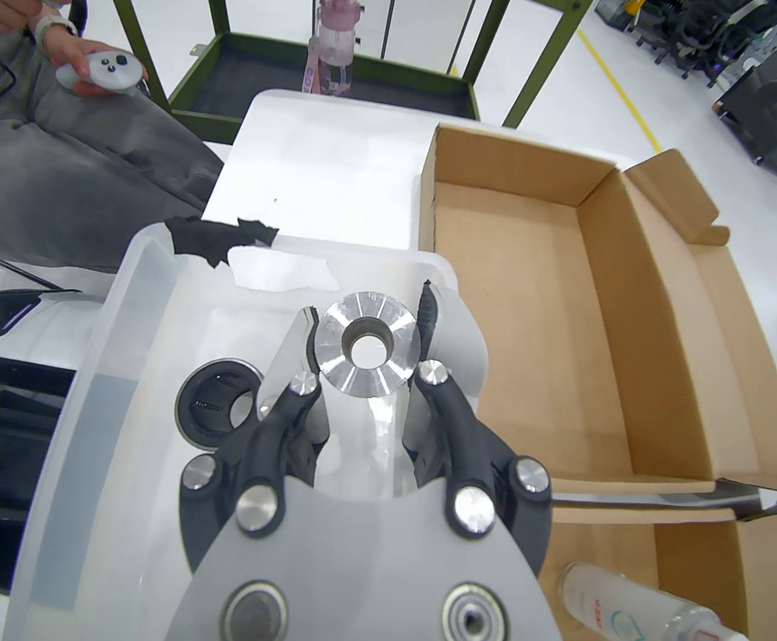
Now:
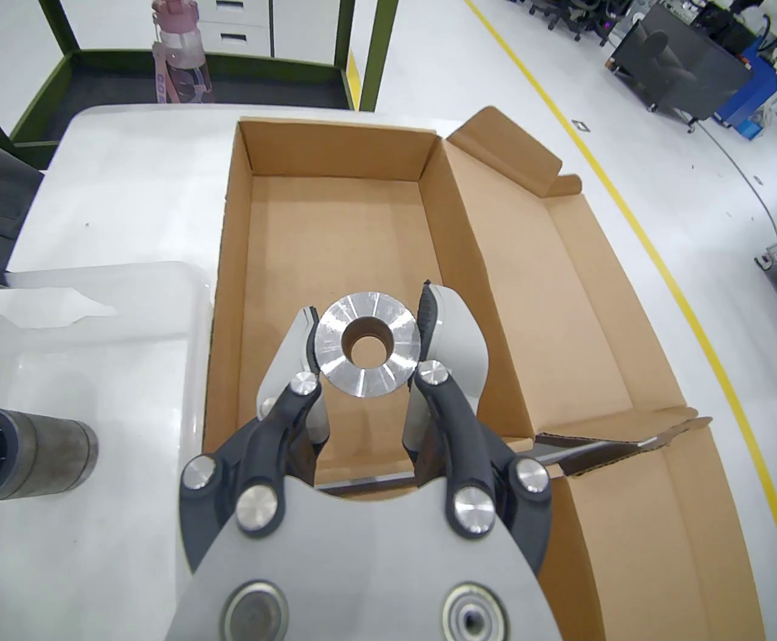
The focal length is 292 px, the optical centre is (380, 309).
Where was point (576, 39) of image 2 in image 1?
[684, 77]
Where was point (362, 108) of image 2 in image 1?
[506, 124]
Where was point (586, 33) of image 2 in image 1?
[694, 72]
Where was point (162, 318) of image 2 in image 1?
hidden
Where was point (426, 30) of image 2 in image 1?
[531, 50]
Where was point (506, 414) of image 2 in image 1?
[680, 457]
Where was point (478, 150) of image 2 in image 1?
[649, 187]
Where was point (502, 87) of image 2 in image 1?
[604, 116]
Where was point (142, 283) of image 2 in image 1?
[388, 268]
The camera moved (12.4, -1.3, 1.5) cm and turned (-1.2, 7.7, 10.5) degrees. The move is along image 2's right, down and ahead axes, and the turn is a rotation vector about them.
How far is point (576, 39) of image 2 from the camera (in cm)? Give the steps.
Match in image 1: (684, 77)
Lens distortion: too large to triangulate
Estimated depth: about 269.1 cm
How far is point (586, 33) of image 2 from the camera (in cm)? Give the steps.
Match in image 1: (694, 72)
Lens distortion: too large to triangulate
Estimated depth: about 292.7 cm
